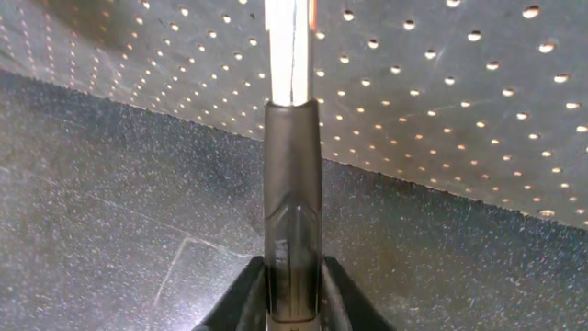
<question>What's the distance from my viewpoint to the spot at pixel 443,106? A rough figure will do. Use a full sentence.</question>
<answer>The estimated depth of the spot at pixel 443,106 from the camera is 16 cm.</answer>
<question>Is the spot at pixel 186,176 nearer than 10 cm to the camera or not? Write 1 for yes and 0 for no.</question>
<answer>0</answer>
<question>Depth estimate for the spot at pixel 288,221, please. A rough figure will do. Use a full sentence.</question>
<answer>From the lens, the spot at pixel 288,221 is about 8 cm away.</answer>
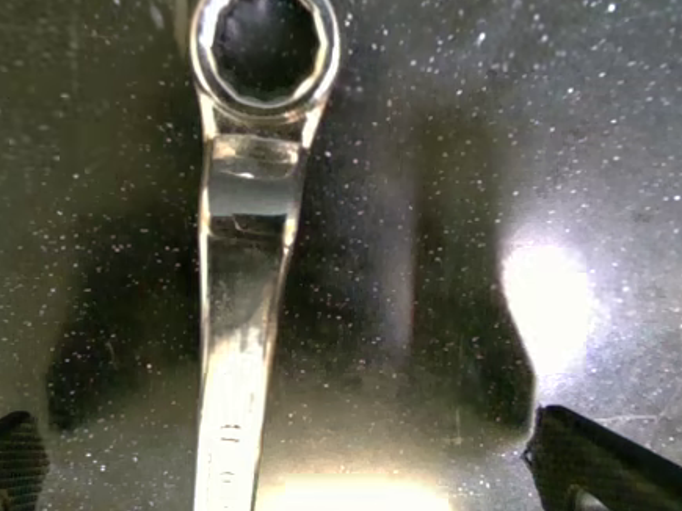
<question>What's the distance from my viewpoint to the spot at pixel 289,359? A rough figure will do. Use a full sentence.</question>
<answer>The estimated depth of the spot at pixel 289,359 from the camera is 10 cm.</answer>
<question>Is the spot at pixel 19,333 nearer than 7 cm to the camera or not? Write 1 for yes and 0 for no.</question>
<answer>0</answer>
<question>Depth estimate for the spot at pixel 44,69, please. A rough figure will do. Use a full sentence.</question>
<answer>From the lens, the spot at pixel 44,69 is about 8 cm away.</answer>
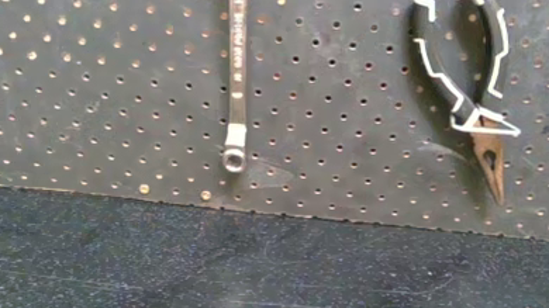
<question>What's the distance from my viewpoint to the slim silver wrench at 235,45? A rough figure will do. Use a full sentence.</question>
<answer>The estimated depth of the slim silver wrench at 235,45 from the camera is 32 cm.</answer>
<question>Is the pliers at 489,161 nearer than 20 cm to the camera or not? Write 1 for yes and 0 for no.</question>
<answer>0</answer>
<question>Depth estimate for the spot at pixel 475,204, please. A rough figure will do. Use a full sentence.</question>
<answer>From the lens, the spot at pixel 475,204 is about 36 cm away.</answer>
